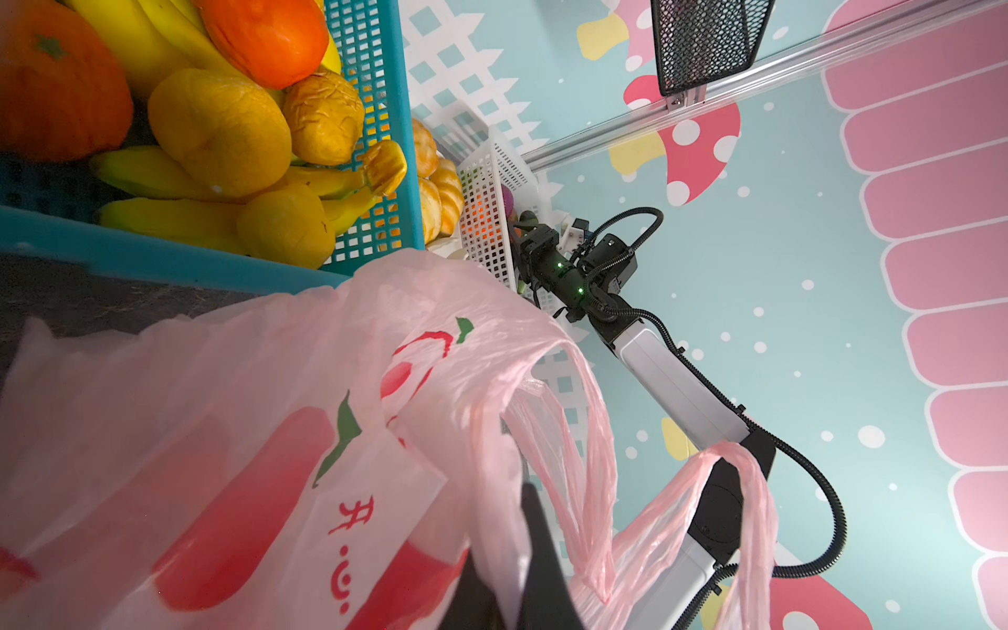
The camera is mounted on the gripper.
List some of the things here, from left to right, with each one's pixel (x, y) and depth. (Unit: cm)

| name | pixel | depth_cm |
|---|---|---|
| yellow banana | [146, 58] | 19.5 |
| yellow banana | [148, 171] | 19.7 |
| yellow banana | [193, 42] | 22.6 |
| yellow banana | [203, 224] | 21.7 |
| yellow lemon | [226, 131] | 19.8 |
| orange pumpkin | [277, 44] | 23.5 |
| yellow lemon | [291, 224] | 22.7 |
| yellow lemon | [324, 113] | 26.4 |
| yellow banana | [331, 61] | 31.0 |
| yellow banana | [341, 214] | 29.6 |
| white plastic basket | [483, 231] | 54.8 |
| black mesh basket | [697, 43] | 34.3 |

